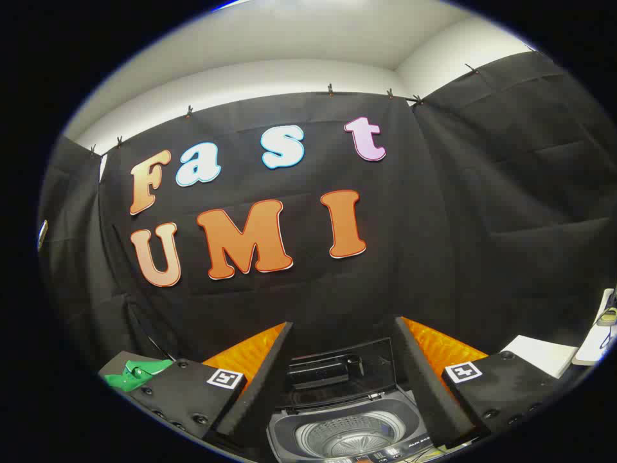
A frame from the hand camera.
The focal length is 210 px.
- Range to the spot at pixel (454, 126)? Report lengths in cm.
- 80.5 centimetres.
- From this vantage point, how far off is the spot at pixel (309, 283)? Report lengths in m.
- 0.835 metres.
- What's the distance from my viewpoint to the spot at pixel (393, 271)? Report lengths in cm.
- 85.6 centimetres.
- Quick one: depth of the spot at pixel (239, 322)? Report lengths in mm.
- 822 millimetres.
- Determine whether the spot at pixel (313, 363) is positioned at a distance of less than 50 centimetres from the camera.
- Yes.
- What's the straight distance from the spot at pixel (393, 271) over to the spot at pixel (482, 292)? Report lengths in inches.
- 19.8 inches.
